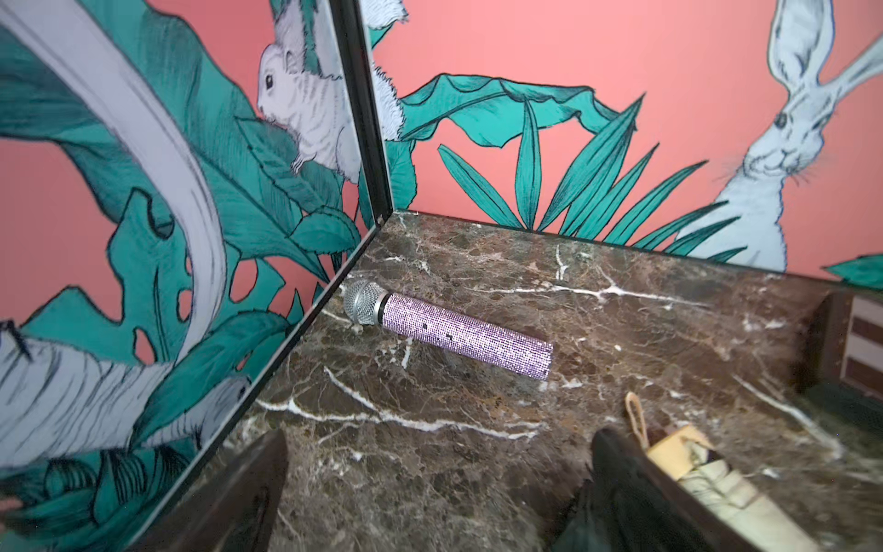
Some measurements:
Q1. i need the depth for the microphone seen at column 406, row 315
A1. 340 millimeters

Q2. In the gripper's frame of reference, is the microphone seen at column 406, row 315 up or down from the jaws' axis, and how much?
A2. down: 109 millimeters

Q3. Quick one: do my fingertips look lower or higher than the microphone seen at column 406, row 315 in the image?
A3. lower

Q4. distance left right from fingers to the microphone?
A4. left: 30 millimeters

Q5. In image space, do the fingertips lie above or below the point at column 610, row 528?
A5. above

